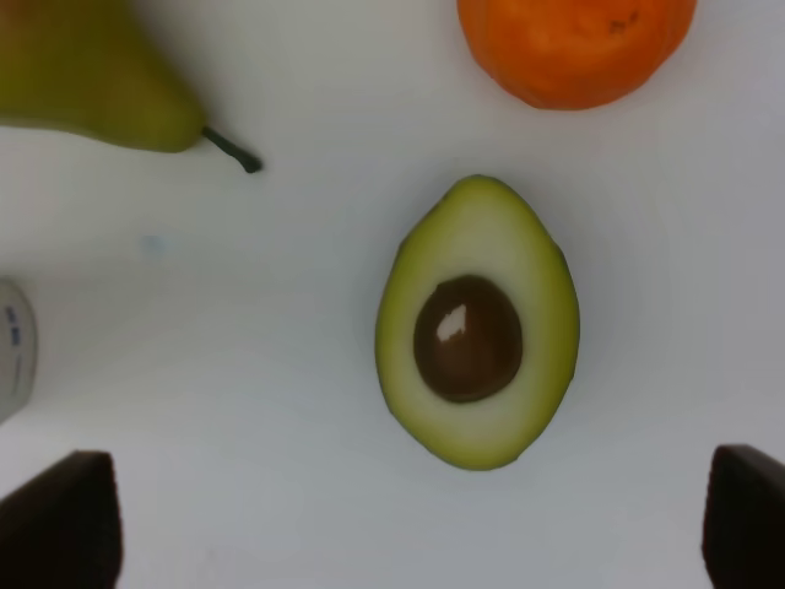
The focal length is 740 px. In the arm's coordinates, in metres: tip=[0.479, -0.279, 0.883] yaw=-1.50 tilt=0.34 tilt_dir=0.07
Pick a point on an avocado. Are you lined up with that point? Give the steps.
Avocado: at (477, 322)
Spot straight below the gripper: (406, 372)
Error right in the picture ≈ 0.022 m
Error up in the picture ≈ 0.017 m
Picture right, in the arm's axes = (cos(yaw), sin(yaw)) = (cos(-1.50), sin(-1.50)) = (0.071, -0.997)
Picture up, in the arm's axes = (-sin(yaw), cos(yaw)) = (0.997, 0.071)
Move = error right × picture right + error up × picture up = 0.022 × (0.071, -0.997) + 0.017 × (0.997, 0.071) = (0.019, -0.021) m
Target = tip + move = (0.479, -0.279) + (0.019, -0.021) = (0.498, -0.300) m
Length of the move = √(0.019² + (-0.021)²) = 0.028 m
Lined up (within 0.02 m)? 0.028 ≥ 0.02, so no
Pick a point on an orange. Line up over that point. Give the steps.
Orange: at (577, 43)
Spot straight below the gripper: (406, 372)
Error right in the picture ≈ 0.051 m
Error up in the picture ≈ 0.100 m
Picture right, in the arm's axes = (cos(yaw), sin(yaw)) = (cos(-1.50), sin(-1.50)) = (0.071, -0.997)
Picture up, in the arm's axes = (-sin(yaw), cos(yaw)) = (0.997, 0.071)
Move = error right × picture right + error up × picture up = 0.051 × (0.071, -0.997) + 0.100 × (0.997, 0.071) = (0.103, -0.044) m
Target = tip + move = (0.479, -0.279) + (0.103, -0.044) = (0.582, -0.323) m
Length of the move = √(0.103² + (-0.044)²) = 0.112 m
Lined up already (within 0.02 m)? 0.112 ≥ 0.02, so no
